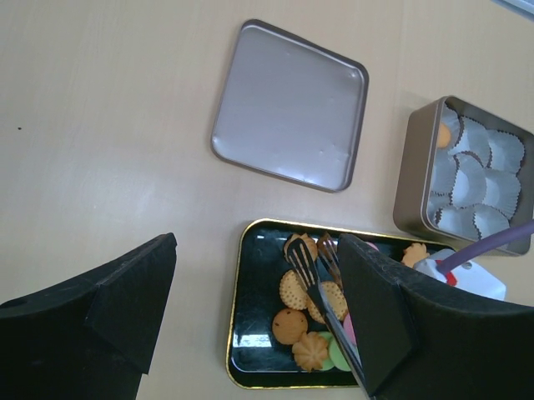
Q: To back the gripper away from the metal tin at (288, 122) along the image's horizontal axis, should it move left or right?
A: left
Q: Hey, the place where the black tray at (260, 362) is: how would the orange cookie at (289, 322) have to move to get there, in the camera's left/right, up/down and forward/back?
A: left 34 mm, down 43 mm, back 7 mm
Q: Will the fingertips stop short of the metal tin at (288, 122) if the gripper is pushed forward 400 mm? Return a boolean.
A: false
